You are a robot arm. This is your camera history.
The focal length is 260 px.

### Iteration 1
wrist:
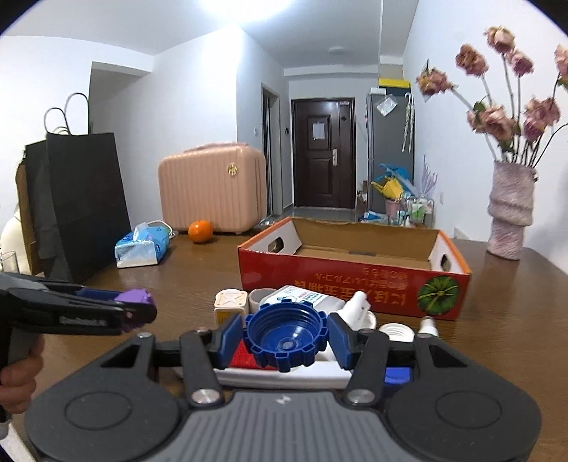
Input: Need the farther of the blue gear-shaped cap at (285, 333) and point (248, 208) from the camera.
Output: Point (248, 208)
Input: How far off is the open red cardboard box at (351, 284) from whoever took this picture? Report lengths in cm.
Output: ~33.6 cm
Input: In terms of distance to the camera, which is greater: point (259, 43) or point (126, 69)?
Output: Point (259, 43)

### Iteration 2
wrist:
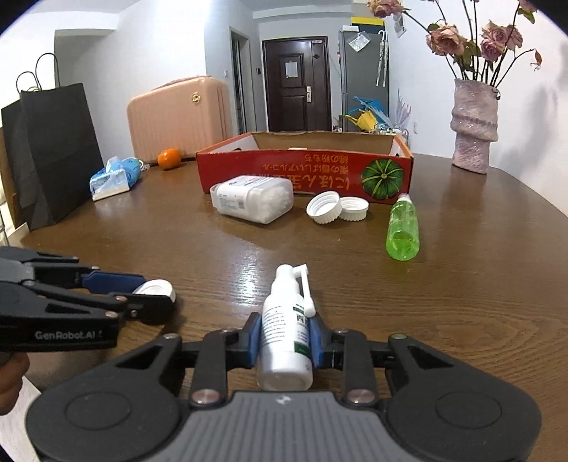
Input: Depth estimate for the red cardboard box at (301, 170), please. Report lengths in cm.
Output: ~35.2 cm
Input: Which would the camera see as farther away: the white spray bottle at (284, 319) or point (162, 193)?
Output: Point (162, 193)
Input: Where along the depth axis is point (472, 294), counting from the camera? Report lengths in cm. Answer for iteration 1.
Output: ~36.0 cm
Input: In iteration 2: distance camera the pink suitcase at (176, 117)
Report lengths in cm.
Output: ~61.1 cm
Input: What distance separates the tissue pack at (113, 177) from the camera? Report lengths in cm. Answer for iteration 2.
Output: ~48.4 cm
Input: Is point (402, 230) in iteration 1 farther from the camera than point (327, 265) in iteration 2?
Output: Yep
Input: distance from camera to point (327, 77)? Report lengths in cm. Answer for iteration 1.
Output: ~400.8 cm
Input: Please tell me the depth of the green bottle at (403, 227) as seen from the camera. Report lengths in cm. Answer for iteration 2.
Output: ~22.7 cm
